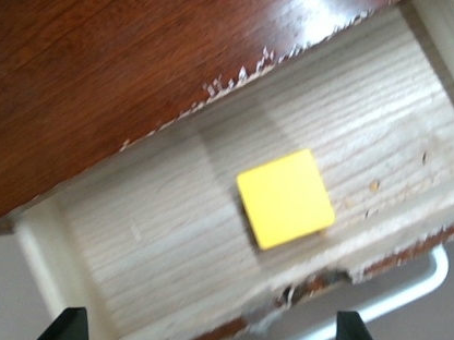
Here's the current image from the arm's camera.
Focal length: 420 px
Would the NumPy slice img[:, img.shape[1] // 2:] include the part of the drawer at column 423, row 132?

yes

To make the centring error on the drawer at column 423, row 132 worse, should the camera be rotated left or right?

left

